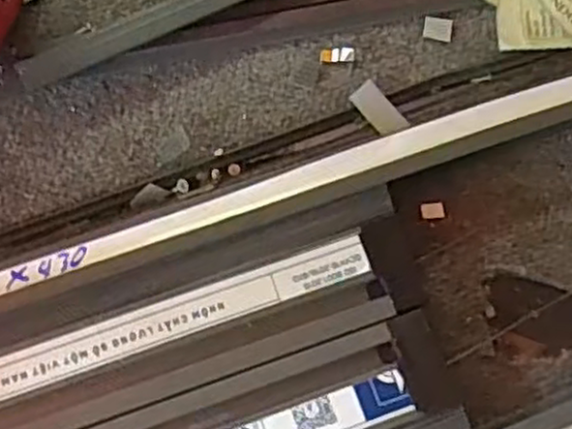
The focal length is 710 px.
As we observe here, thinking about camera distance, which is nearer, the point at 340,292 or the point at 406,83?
the point at 340,292

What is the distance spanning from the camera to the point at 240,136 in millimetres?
405

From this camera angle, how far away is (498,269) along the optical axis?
403 millimetres

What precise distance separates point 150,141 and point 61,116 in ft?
0.180

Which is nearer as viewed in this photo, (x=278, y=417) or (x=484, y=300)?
(x=278, y=417)

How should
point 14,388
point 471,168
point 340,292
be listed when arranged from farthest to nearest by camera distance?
1. point 471,168
2. point 340,292
3. point 14,388

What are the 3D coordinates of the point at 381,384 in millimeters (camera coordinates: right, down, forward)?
(46, 83, 359)

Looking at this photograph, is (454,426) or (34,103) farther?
(34,103)

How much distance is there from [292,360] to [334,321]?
0.029 m

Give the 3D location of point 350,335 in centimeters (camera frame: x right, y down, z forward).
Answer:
(3.2, 6.1, 36.7)

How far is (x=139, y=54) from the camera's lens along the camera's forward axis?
0.409m

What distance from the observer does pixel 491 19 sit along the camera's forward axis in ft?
1.421

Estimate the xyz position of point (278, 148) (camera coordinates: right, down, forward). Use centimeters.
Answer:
(-0.5, -3.8, 40.9)

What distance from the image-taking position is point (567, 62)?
0.439 meters

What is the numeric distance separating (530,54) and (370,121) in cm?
10.9

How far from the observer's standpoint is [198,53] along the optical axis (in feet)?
1.360

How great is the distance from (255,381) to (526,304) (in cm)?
15.4

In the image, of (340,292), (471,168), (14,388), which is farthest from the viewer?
(471,168)

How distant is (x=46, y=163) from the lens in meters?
0.388

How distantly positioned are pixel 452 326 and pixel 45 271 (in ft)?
0.704

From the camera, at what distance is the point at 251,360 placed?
1.182 feet

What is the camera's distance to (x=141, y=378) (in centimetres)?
34.7

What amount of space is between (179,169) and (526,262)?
0.197 metres
